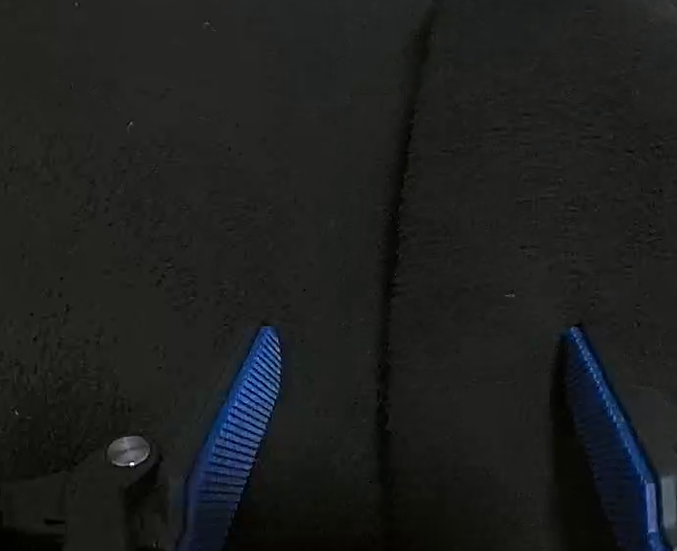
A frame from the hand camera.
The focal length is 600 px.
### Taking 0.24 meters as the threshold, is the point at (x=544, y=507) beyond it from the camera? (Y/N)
N

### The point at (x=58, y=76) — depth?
13.3 centimeters

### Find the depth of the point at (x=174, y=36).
14.6 centimeters

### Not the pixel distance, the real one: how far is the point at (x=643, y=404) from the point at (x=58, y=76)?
14.7 centimeters

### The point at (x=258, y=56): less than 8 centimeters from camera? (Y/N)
N

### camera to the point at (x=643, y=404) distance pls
9.1 centimeters

